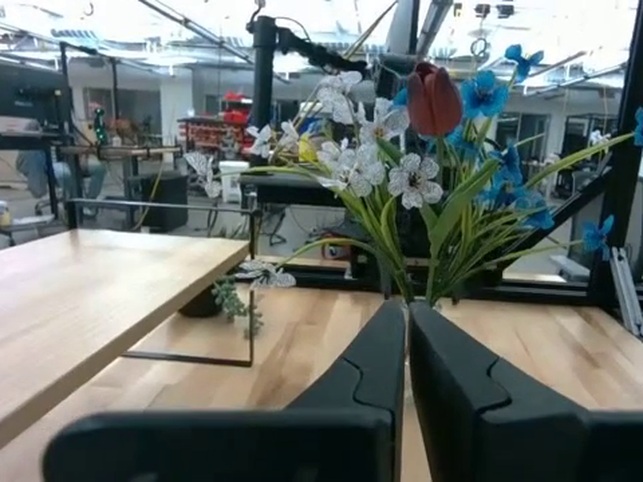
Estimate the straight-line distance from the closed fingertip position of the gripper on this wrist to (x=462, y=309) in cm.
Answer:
60.9

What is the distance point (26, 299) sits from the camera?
30.2 centimetres

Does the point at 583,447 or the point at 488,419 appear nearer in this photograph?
the point at 583,447

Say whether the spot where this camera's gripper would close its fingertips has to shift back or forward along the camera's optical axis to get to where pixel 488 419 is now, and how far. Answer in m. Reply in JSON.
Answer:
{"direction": "back", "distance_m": 0.054}

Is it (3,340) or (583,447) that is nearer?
(583,447)

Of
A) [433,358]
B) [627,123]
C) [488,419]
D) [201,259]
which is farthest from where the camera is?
[627,123]

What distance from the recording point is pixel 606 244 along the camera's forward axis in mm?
688

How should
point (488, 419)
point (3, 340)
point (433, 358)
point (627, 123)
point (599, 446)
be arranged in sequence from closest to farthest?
point (599, 446) < point (488, 419) < point (433, 358) < point (3, 340) < point (627, 123)

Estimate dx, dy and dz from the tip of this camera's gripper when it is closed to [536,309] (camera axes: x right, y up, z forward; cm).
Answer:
(33.1, -9.3, 56.9)

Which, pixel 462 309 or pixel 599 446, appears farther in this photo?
pixel 462 309

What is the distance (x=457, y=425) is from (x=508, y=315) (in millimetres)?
653

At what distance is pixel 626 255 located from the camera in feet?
2.195

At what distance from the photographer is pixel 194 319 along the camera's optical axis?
607 mm

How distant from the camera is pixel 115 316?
0.280 meters

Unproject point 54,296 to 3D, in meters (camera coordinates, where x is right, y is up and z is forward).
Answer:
(-0.178, -0.037, 0.308)

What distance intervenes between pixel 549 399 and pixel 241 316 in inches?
22.46

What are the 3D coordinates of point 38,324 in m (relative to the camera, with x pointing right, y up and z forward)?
(-0.163, -0.049, 0.267)

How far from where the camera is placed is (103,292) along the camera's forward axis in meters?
0.319

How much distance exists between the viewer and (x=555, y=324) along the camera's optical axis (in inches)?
24.47

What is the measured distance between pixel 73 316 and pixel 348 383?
26.5 cm

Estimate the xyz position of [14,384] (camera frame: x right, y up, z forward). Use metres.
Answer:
(-0.137, -0.065, 0.208)

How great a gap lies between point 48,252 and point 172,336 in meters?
0.190

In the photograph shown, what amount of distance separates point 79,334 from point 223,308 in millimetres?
362

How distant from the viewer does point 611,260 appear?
2.233 feet

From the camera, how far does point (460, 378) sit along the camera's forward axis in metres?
0.065

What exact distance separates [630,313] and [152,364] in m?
0.681

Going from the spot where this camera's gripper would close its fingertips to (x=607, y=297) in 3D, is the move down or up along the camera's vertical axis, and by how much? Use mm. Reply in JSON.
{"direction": "down", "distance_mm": 77}
